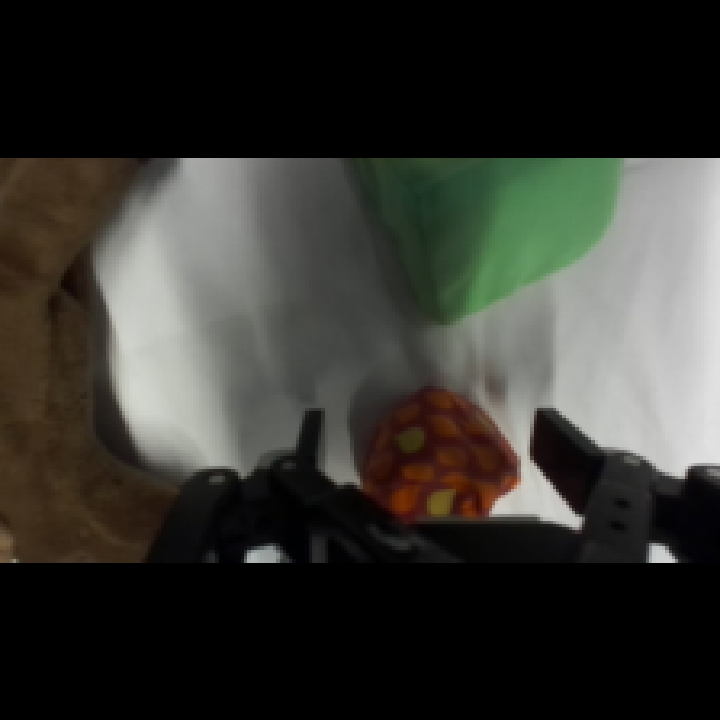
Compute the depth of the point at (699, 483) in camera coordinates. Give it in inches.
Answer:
4.1 in
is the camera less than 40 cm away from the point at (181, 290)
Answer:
Yes
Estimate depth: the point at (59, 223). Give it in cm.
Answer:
12.3 cm
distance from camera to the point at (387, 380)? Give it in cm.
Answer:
17.8 cm
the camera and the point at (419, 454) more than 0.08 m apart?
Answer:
Yes
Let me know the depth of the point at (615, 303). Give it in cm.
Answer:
17.4 cm
